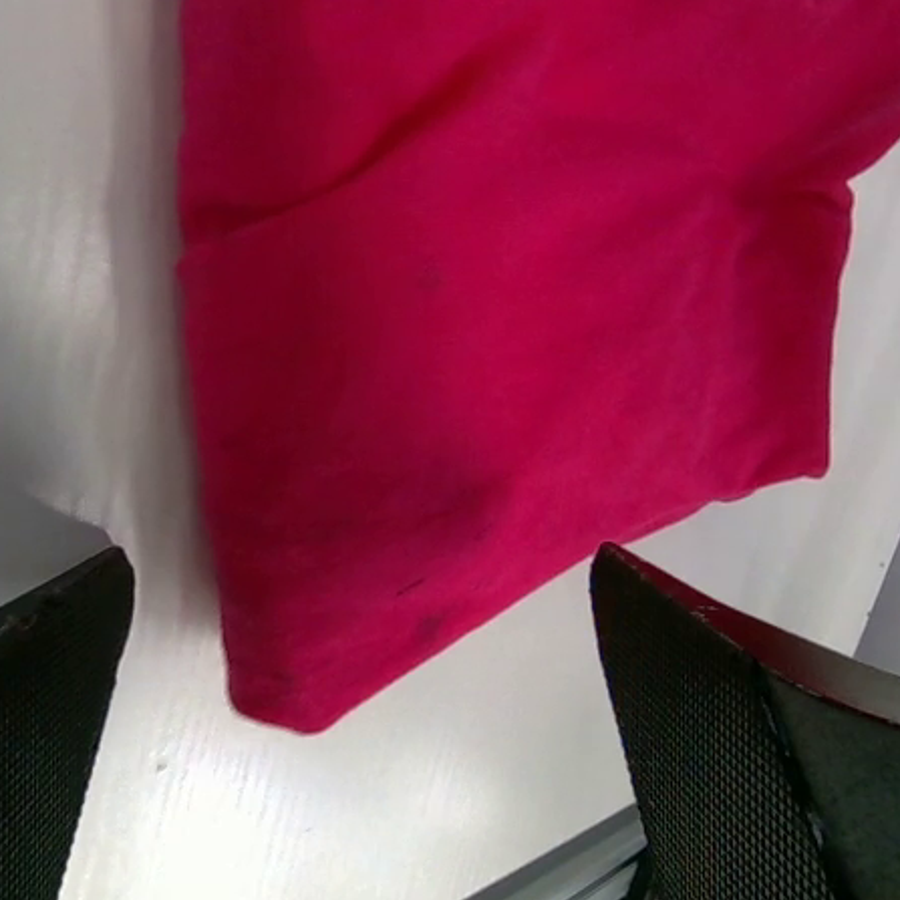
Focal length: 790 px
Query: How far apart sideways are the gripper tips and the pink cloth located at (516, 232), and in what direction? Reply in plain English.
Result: The off-center distance of the pink cloth located at (516, 232) from the gripper centerline is 3.3 centimeters to the right.
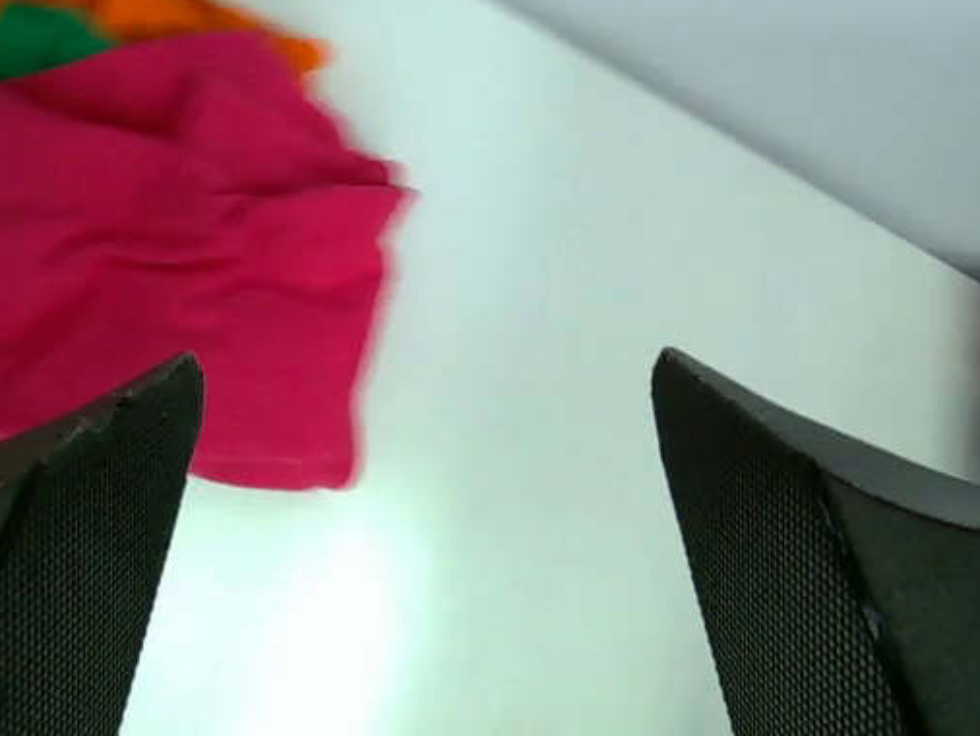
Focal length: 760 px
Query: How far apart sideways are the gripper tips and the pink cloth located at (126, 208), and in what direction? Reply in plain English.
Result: The off-center distance of the pink cloth located at (126, 208) from the gripper centerline is 14.2 centimeters to the left.
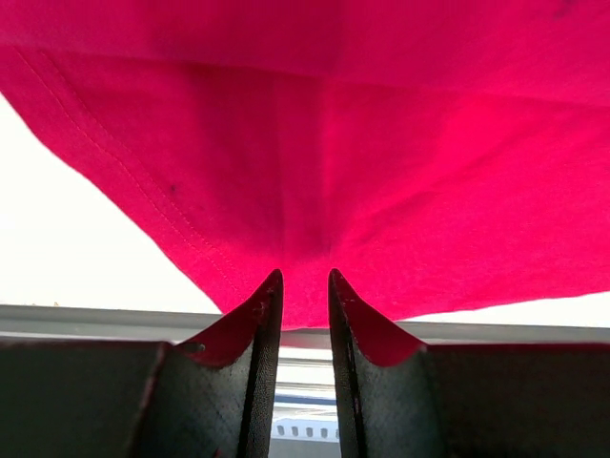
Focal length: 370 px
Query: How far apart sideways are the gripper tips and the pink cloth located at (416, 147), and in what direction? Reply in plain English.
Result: The off-center distance of the pink cloth located at (416, 147) from the gripper centerline is 3.7 centimeters to the right.
